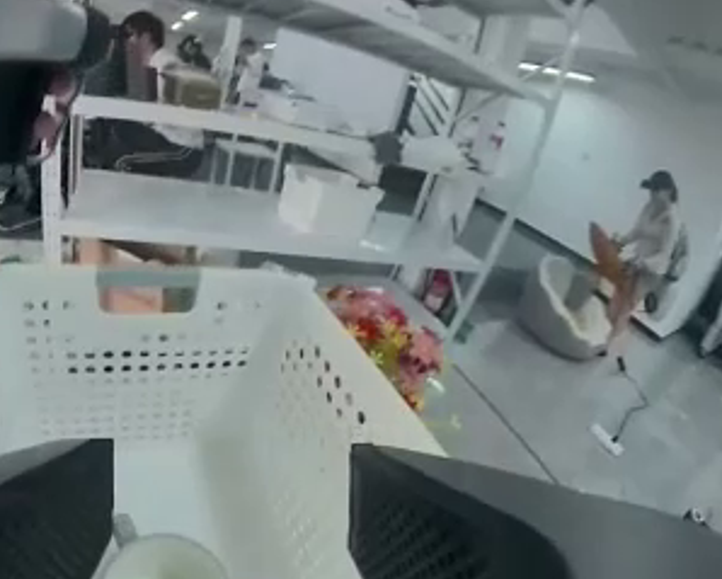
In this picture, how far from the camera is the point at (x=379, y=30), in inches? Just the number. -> 46.0
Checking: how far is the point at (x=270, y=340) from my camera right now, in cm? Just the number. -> 32.5
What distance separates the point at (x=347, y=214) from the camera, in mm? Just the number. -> 1468
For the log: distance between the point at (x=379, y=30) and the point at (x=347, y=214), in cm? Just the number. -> 69.7
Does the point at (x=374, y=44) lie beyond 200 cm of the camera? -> no
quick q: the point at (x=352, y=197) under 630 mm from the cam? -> no
